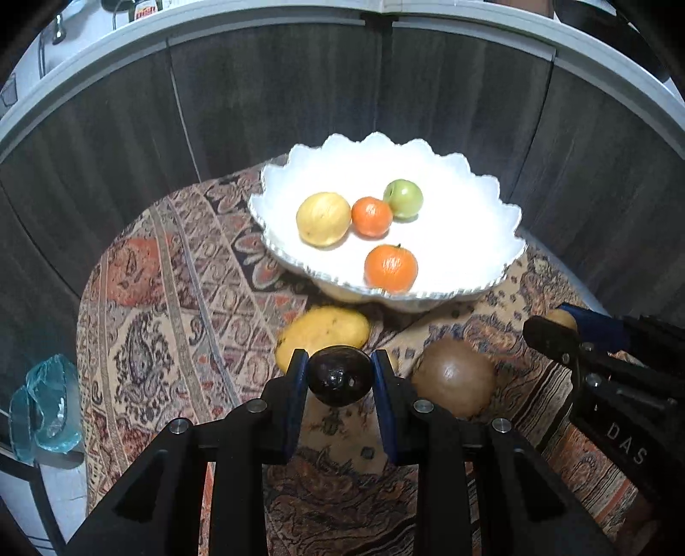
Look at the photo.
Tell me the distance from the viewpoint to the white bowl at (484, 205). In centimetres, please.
Approximately 27.1 cm.

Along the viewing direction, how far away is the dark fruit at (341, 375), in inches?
Approximately 4.0 in.

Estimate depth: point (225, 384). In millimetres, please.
Approximately 191 mm.

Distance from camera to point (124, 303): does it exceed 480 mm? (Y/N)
N.

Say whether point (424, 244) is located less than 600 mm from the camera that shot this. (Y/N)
Y.

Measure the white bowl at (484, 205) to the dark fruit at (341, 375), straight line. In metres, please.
Approximately 0.279 m.

